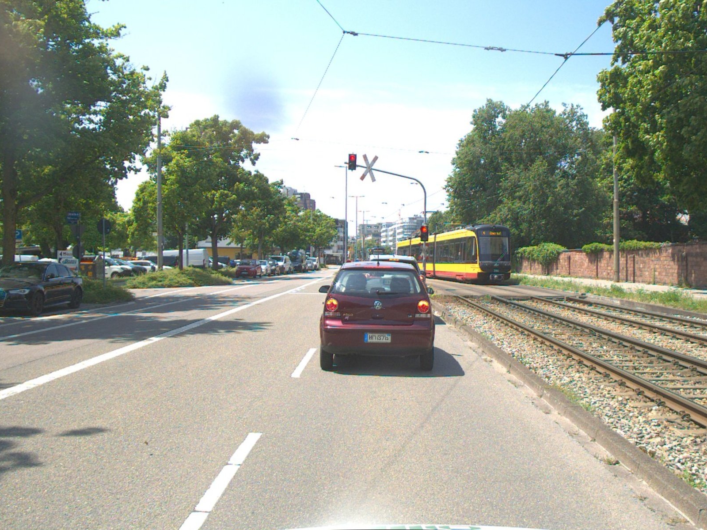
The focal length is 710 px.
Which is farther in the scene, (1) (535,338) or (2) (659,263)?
(2) (659,263)

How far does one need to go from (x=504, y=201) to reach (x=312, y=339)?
60993 millimetres

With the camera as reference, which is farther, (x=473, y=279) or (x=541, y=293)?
(x=473, y=279)

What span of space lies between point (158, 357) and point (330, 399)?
13.0 ft

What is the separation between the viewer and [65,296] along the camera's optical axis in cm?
2236

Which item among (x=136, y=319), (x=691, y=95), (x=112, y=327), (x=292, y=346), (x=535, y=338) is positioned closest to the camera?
(x=292, y=346)

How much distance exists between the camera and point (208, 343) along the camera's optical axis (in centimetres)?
1271

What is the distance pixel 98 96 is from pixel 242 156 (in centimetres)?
3202

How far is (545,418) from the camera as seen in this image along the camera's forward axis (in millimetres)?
7045

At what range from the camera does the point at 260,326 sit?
53.2ft

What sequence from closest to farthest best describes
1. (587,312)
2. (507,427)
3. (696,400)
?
(507,427) < (696,400) < (587,312)

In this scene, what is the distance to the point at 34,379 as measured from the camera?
887 cm

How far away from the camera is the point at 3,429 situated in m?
6.44

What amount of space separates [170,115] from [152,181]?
18875mm

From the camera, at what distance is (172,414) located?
703cm

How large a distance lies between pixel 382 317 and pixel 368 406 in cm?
226

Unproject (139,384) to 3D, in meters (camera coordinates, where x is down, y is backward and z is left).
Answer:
(1.37, -8.75, 2.58)

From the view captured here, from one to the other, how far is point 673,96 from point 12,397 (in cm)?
2476

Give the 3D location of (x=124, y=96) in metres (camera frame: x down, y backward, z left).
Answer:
(-5.80, -26.13, 8.26)

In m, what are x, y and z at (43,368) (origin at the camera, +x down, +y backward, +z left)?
(1.34, -9.94, 4.22)

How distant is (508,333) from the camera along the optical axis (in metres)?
15.4

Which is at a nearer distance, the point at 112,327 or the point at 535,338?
the point at 535,338

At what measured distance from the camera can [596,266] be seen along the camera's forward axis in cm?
4671
